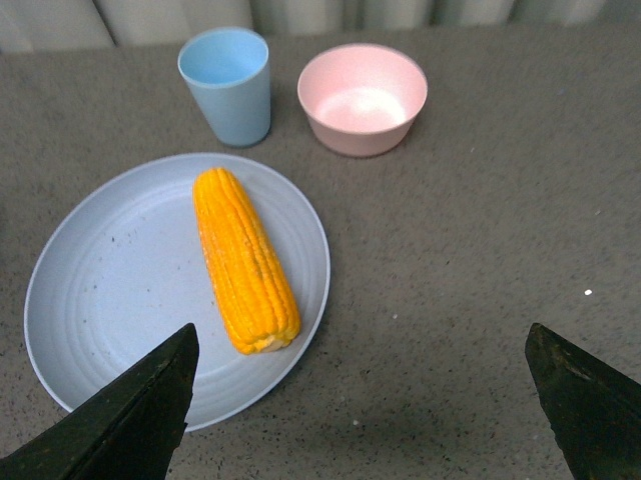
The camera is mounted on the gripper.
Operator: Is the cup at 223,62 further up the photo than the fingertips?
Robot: yes
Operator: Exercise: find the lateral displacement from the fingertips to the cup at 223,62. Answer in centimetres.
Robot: left 10 cm
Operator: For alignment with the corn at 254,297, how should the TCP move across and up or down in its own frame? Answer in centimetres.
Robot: left 5 cm; down 9 cm
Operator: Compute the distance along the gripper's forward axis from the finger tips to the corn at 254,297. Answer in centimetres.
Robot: 13 cm
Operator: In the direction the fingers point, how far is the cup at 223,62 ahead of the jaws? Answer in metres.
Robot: 0.33 m
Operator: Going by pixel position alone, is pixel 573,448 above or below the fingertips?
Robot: below
